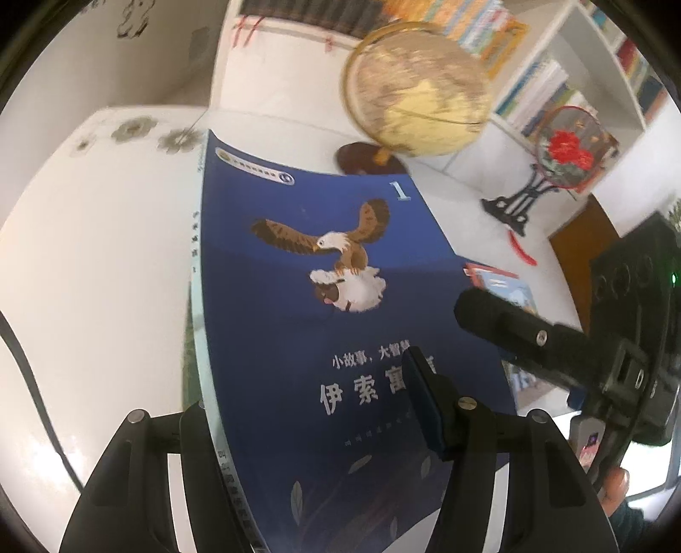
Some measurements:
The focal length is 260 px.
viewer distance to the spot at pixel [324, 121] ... 415 millimetres.
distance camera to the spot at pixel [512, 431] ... 60 millimetres.
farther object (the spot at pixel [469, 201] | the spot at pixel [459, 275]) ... The spot at pixel [469, 201].
